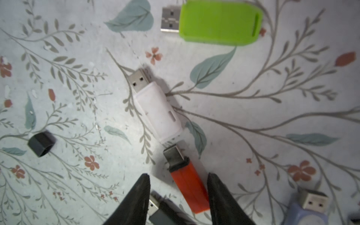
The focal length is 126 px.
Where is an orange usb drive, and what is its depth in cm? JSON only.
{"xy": [188, 188], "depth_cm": 9.3}
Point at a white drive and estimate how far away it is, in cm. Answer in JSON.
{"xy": [157, 111], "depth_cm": 8.5}
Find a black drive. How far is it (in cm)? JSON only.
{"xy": [161, 212], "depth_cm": 10.3}
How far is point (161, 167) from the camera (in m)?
0.102
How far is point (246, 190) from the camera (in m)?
0.095
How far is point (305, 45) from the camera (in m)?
0.073
